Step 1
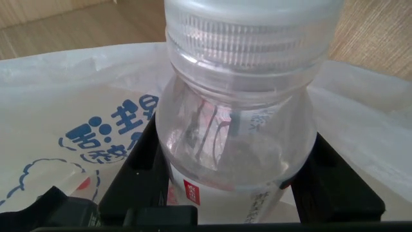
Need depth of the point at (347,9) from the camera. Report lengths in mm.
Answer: 241 millimeters
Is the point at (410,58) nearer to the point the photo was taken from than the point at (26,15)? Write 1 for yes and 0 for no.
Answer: 1
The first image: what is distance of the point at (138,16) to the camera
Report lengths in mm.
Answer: 415 millimeters
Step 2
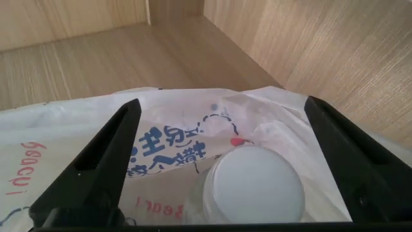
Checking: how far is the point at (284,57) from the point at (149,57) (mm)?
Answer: 253 millimeters
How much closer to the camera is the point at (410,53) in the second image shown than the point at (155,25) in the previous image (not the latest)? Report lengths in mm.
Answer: 180 millimeters
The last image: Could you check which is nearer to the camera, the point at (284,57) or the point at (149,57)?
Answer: the point at (284,57)
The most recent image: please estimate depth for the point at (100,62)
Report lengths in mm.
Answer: 398 millimeters
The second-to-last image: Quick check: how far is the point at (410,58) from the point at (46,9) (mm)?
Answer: 563 millimeters
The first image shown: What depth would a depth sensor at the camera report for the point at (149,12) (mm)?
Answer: 425 millimeters
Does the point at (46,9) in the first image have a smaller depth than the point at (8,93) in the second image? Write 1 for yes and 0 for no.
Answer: 0
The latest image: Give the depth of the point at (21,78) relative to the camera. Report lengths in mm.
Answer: 359 millimeters
